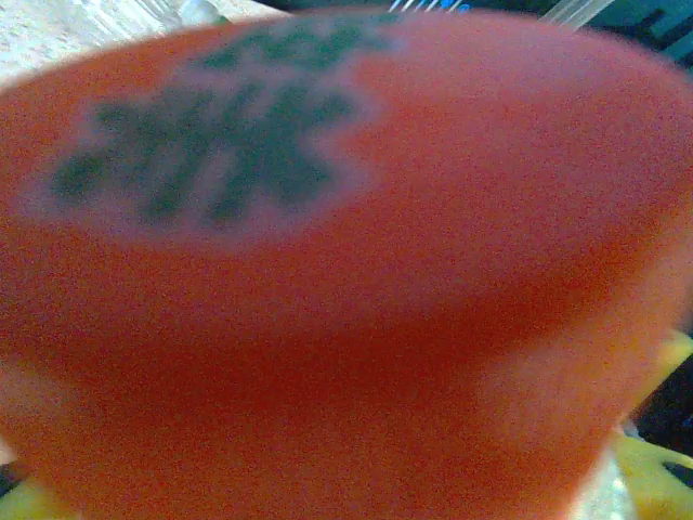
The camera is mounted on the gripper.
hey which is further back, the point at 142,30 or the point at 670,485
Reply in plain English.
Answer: The point at 142,30, I'd say.
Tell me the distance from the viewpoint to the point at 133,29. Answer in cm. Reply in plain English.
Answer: It's 30.3 centimeters away.
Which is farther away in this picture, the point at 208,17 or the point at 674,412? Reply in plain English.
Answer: The point at 208,17 is more distant.
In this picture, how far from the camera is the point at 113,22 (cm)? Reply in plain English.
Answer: The depth is 29.7 centimeters.
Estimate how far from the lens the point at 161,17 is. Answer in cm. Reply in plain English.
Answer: 31.2 centimeters, roughly.
